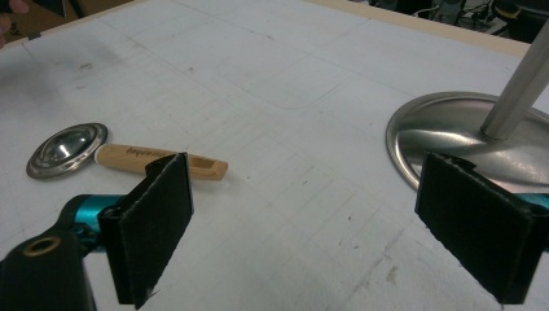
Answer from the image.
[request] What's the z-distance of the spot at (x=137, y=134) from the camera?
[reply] 271 mm
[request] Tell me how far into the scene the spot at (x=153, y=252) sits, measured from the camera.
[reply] 72 mm
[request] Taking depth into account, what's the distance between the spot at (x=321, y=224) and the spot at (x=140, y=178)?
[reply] 151 mm
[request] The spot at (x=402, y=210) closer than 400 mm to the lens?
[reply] yes
